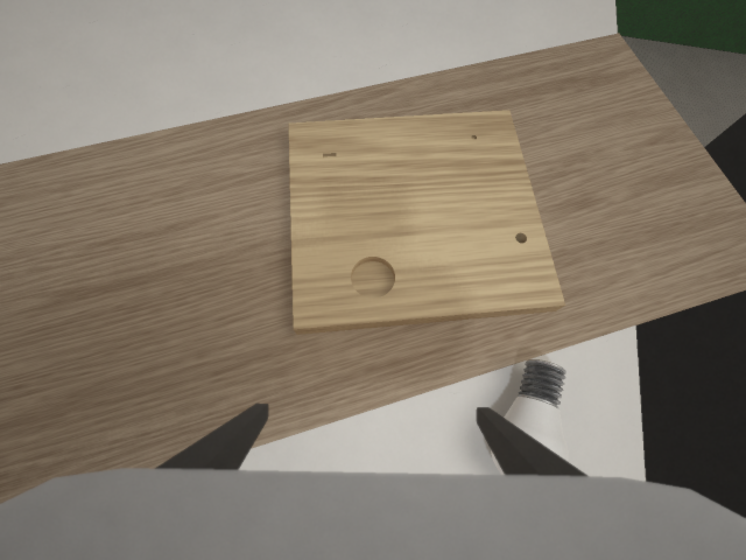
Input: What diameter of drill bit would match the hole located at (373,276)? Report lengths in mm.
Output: 33 mm
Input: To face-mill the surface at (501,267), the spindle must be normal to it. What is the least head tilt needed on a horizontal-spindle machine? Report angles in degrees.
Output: 90 deg
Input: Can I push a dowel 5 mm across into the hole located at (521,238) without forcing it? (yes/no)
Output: Yes
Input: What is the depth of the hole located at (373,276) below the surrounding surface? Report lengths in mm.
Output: 9 mm
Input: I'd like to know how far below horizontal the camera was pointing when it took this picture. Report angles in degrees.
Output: 69 deg
